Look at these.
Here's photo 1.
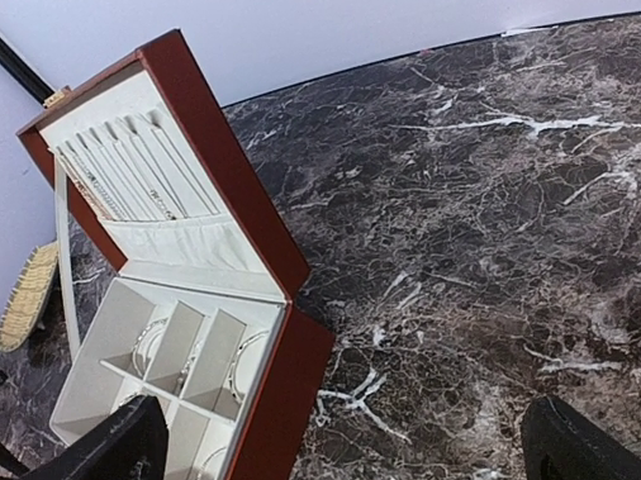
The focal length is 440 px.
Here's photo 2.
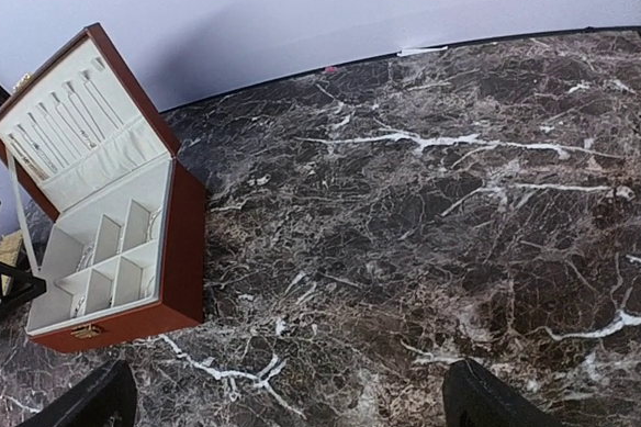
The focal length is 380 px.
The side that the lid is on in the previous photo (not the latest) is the left.
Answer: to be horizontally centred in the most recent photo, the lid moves right.
